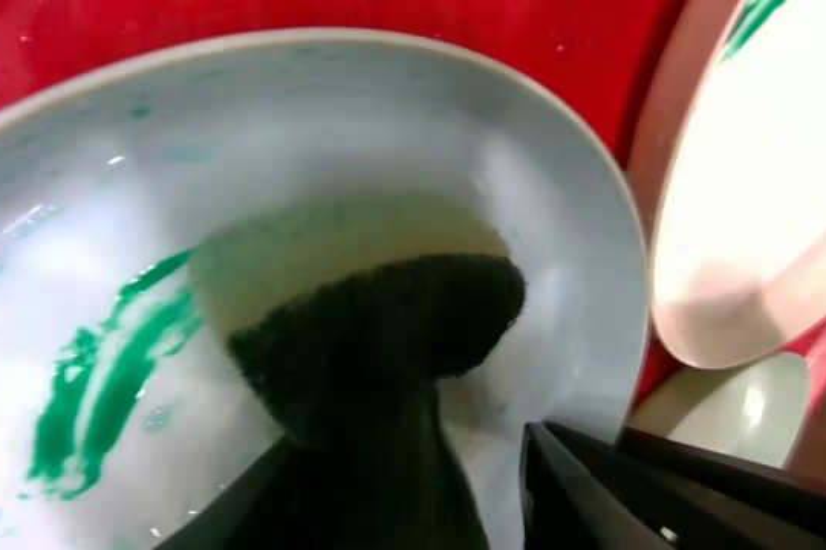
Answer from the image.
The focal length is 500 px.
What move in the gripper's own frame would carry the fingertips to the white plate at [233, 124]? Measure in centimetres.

left 3.0 cm, then up 5.9 cm, then forward 1.5 cm

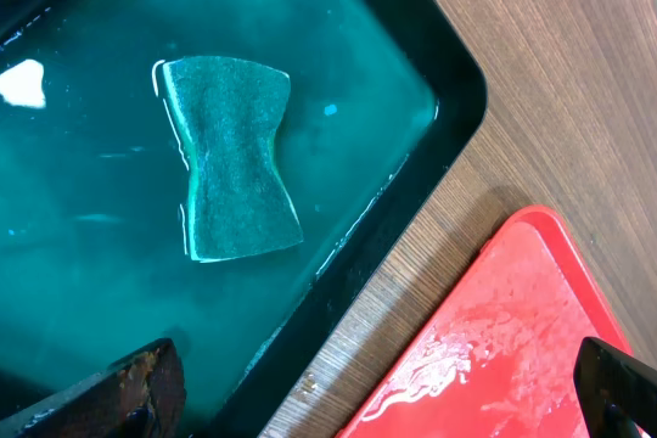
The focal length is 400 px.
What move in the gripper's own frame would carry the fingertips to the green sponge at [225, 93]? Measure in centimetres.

left 6.6 cm, then up 4.7 cm, then forward 10.7 cm

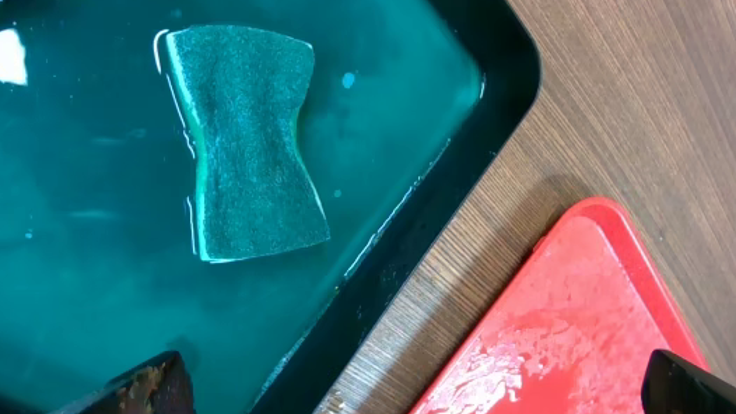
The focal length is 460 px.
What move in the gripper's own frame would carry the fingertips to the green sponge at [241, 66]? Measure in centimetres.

left 6.6 cm, then up 4.8 cm, then forward 10.7 cm

